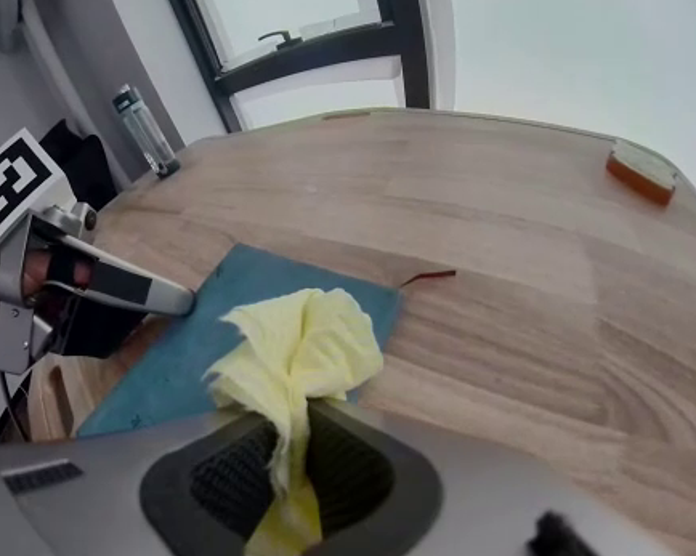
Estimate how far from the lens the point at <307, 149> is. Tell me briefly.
The point at <307, 149> is at a depth of 14.8in.
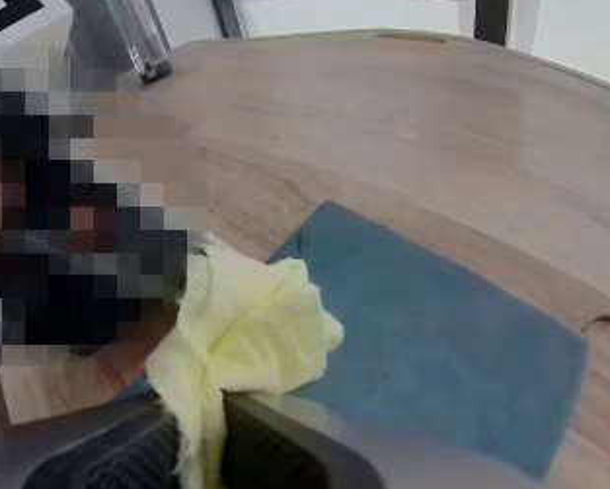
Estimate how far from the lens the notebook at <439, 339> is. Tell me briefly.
The notebook at <439, 339> is at a depth of 4.7in.
